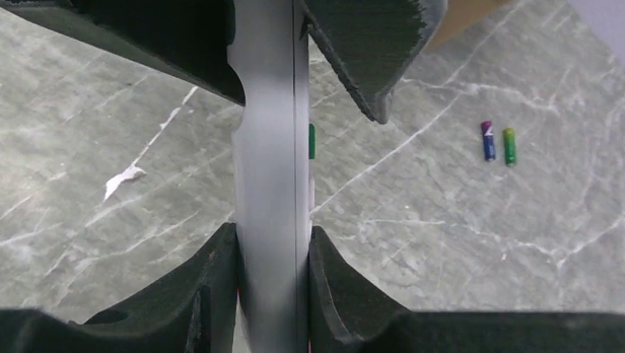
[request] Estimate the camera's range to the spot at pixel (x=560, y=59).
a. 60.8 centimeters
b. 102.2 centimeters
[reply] a. 60.8 centimeters
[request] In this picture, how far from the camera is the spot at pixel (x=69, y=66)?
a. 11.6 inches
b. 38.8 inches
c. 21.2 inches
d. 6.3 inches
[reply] a. 11.6 inches
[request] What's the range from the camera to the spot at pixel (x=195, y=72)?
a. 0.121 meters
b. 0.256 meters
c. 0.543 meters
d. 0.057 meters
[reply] a. 0.121 meters
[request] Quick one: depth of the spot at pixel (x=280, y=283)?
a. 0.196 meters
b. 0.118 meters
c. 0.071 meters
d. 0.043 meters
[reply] b. 0.118 meters
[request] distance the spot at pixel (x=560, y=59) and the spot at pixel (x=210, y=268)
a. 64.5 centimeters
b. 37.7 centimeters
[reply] a. 64.5 centimeters
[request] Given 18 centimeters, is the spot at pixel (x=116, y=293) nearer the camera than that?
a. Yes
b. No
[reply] b. No
